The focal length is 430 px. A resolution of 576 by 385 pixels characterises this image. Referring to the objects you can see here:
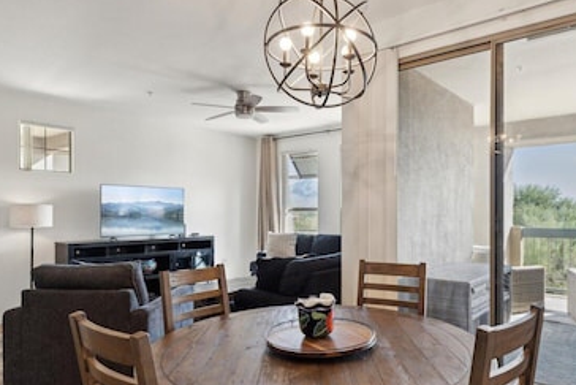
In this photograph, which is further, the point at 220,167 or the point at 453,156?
the point at 220,167

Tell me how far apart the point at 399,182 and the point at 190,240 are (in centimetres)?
403

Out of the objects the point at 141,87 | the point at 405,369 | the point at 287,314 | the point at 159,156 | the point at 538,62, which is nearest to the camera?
the point at 405,369

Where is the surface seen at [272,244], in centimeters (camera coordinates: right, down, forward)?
(-22, 87, 693)

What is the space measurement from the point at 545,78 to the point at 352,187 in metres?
1.48

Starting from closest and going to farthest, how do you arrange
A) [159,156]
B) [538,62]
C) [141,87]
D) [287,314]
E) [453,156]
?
[287,314], [538,62], [453,156], [141,87], [159,156]

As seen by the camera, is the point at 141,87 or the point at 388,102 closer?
the point at 388,102

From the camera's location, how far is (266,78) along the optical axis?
4.64m

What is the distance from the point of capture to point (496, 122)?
2.63 metres

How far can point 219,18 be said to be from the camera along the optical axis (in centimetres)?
324

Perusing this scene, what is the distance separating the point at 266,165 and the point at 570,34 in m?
5.66

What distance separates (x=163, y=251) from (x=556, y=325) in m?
5.00

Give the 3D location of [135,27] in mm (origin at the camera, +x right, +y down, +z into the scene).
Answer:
(-1151, -1249, 3443)

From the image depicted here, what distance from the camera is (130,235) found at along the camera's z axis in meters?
6.15

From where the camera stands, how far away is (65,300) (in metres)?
2.84

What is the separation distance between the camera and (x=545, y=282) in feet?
8.09

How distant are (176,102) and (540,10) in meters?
4.26

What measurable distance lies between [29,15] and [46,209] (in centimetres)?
252

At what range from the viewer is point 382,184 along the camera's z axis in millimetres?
3147

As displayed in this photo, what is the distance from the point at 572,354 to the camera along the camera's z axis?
2365 millimetres

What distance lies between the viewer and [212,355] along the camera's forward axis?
1506mm

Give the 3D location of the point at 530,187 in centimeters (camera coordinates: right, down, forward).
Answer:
(150, -3, 251)

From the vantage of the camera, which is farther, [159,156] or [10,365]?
[159,156]
